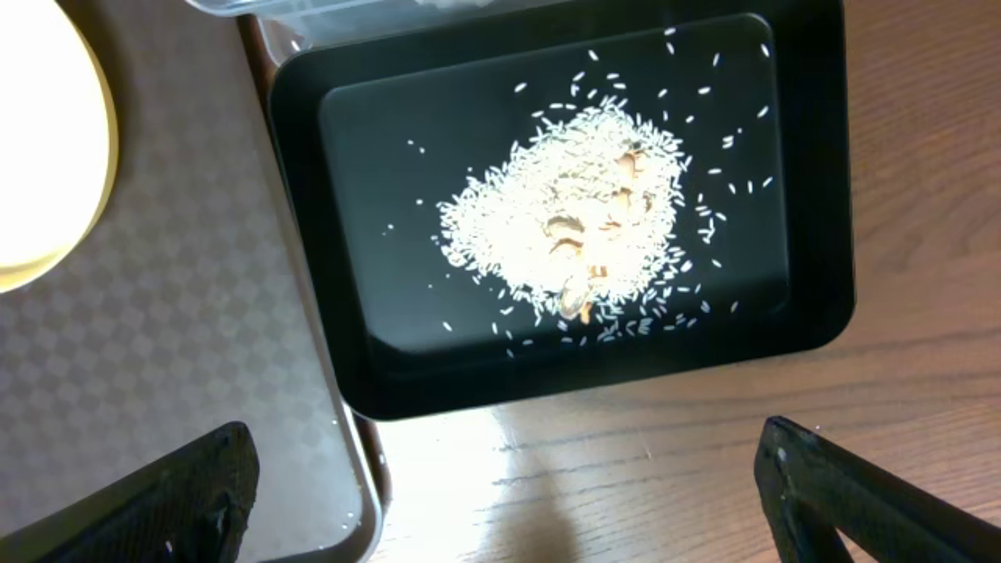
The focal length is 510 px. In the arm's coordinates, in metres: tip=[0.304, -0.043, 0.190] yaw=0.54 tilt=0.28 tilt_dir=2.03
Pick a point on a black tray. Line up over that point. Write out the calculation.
Black tray: at (369, 96)
Where the gripper would land: (489, 287)
Gap right in the image: about -0.065 m
Gap up in the image: about 0.105 m
Image right, in the arm's axes = (cos(yaw), sin(yaw)) = (cos(0.54), sin(0.54)) = (0.858, 0.514)
Image up, in the arm's axes = (-sin(yaw), cos(yaw)) = (-0.514, 0.858)
Move = gap right * image right + gap up * image up = -0.065 * (0.858, 0.514) + 0.105 * (-0.514, 0.858) = (-0.110, 0.057) m
New position = tip + move = (0.304, -0.043) + (-0.110, 0.057) = (0.194, 0.014) m
Length of the move = sqrt((-0.110)^2 + 0.057^2) = 0.124 m
Lined up before moving (within 0.02 m)? 0.124 >= 0.02, so no
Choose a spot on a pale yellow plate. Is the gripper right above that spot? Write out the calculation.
Pale yellow plate: at (57, 108)
Where the gripper would land: (489, 287)
Gap right in the image: about -0.234 m
Gap up in the image: about 0.098 m
Image right, in the arm's axes = (cos(yaw), sin(yaw)) = (cos(0.54), sin(0.54)) = (0.858, 0.514)
Image up, in the arm's axes = (-sin(yaw), cos(yaw)) = (-0.514, 0.858)
Move = gap right * image right + gap up * image up = -0.234 * (0.858, 0.514) + 0.098 * (-0.514, 0.858) = (-0.251, -0.036) m
New position = tip + move = (0.304, -0.043) + (-0.251, -0.036) = (0.053, -0.079) m
Length of the move = sqrt((-0.251)^2 + (-0.036)^2) = 0.254 m
Lined up (within 0.02 m)? 0.254 >= 0.02, so no
